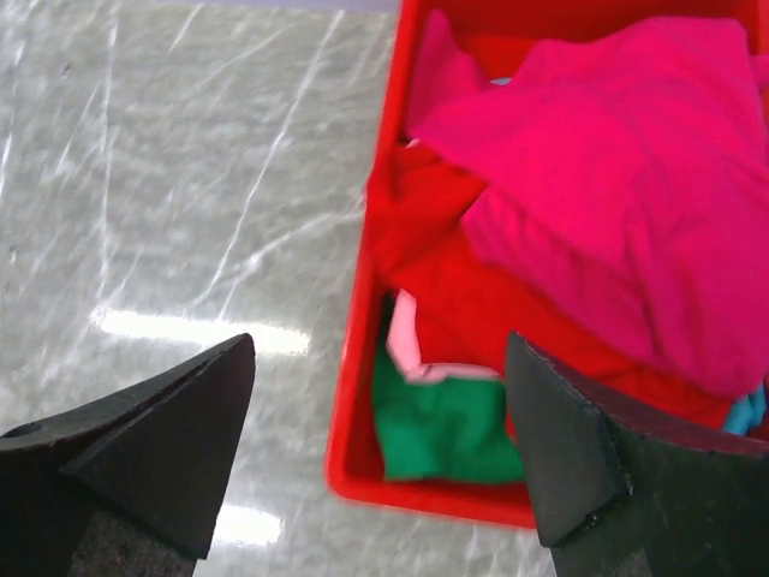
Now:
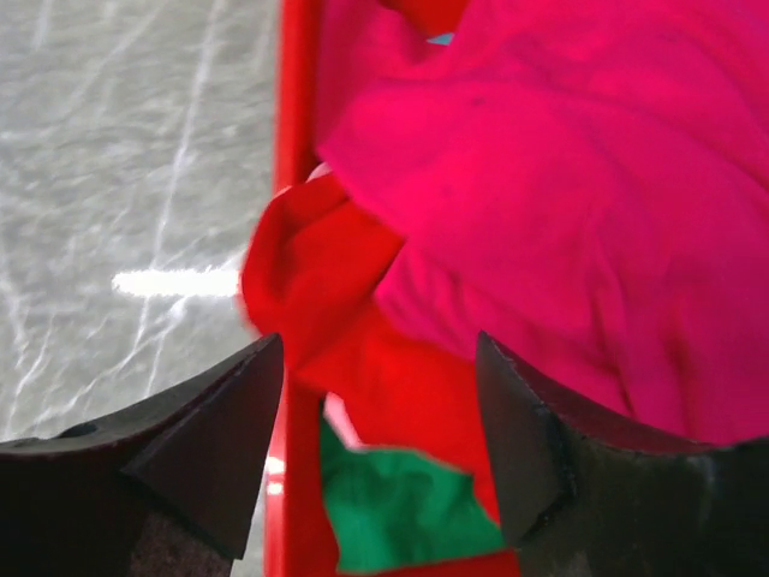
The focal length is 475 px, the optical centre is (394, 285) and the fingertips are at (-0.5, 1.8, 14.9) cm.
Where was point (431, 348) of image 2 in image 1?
[499, 267]
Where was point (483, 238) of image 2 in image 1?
[547, 186]
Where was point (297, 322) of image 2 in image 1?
[404, 228]
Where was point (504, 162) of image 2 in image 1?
[565, 137]
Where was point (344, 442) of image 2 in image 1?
[400, 372]
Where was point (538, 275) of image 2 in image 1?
[586, 216]
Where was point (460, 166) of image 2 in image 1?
[533, 137]
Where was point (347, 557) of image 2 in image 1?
[393, 464]
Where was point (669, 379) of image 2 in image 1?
[681, 301]
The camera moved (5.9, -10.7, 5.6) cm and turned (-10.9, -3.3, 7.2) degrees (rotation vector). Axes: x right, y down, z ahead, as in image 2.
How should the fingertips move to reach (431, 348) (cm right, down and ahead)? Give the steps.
Match in image 1: (499, 267)
Lens distortion: small
Corrected for the turn = (499, 267) rotated by (10.9, 3.3, -7.2) degrees = (523, 158)
Shift in y = 158 − 348 = -190 px
Pixels from centre = 158 − 285 = -127 px
Depth = (focal length × move down − pixels from centre × move ahead) ÷ shift = (475 × (-10.7) − (-127) × 5.6) ÷ (-190) = (-5082.5 − (-711.2)) ÷ (-190) = -4371.3 ÷ (-190) = 23.0 cm
Right of the camera = (x − centre x) × depth ÷ focal length = (431 − 394) × 23.0 ÷ 475 = 1.8 cm
Down from the camera = (y − centre y) × depth ÷ focal length = (348 − 285) × 23.0 ÷ 475 = 3.1 cm
Offset = (right, down, depth) − fingertips = (1.8, 3.1, 23.0) − (-0.5, 1.8, 14.9) = (2.3, 1.3, 8.1) cm
If I closed now, would that point be between the fingertips? no
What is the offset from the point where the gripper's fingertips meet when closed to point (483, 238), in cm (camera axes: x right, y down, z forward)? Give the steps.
Match in image 1: (547, 186)
Lens distortion: small
Corrected for the turn = (547, 186) rotated by (10.9, 3.3, -7.2) degrees = (568, 61)
Shift in y = 61 − 238 = -177 px
Pixels from centre = 61 − 285 = -224 px
Depth = (focal length × move down − pixels from centre × move ahead) ÷ shift = (475 × (-10.7) − (-224) × 5.6) ÷ (-177) = (-5082.5 − (-1254.4)) ÷ (-177) = -3828.1 ÷ (-177) = 21.6 cm
Right of the camera = (x − centre x) × depth ÷ focal length = (483 − 394) × 21.6 ÷ 475 = 4.0 cm
Down from the camera = (y − centre y) × depth ÷ focal length = (238 − 285) × 21.6 ÷ 475 = -2.1 cm
Offset = (right, down, depth) − fingertips = (4.0, -2.1, 21.6) − (-0.5, 1.8, 14.9) = (4.5, -3.9, 6.7) cm
If I closed now, would that point be between the fingertips? no
